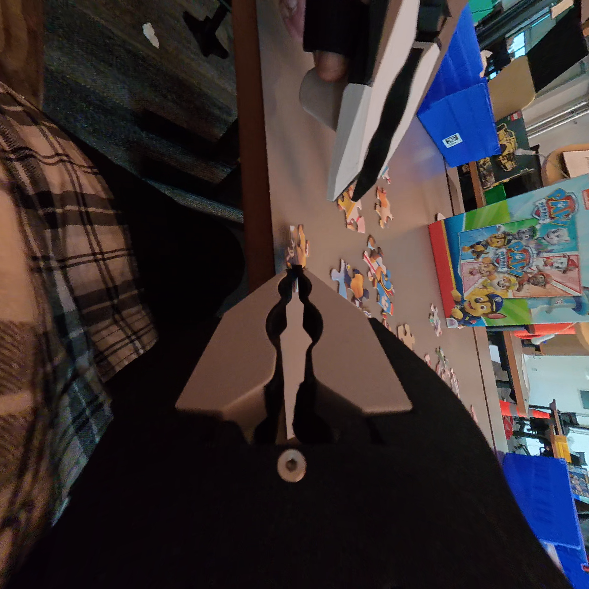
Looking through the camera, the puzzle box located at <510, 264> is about thirty-five centimetres away.
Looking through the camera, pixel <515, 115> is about one hundred fifty-five centimetres away.
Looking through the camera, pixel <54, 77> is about sixty-seven centimetres away.
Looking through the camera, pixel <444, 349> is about thirty-eight centimetres away.
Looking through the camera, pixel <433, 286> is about thirty-nine centimetres away.
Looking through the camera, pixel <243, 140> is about eighteen centimetres away.
